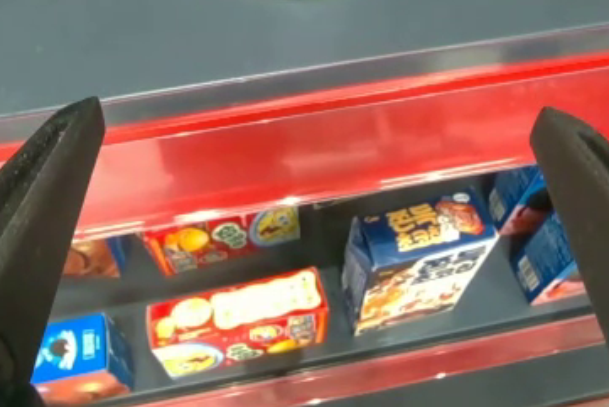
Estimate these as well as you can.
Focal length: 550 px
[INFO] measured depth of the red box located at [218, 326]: 45.4 cm
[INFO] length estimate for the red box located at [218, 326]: 14.9 cm
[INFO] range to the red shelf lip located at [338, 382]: 52.0 cm
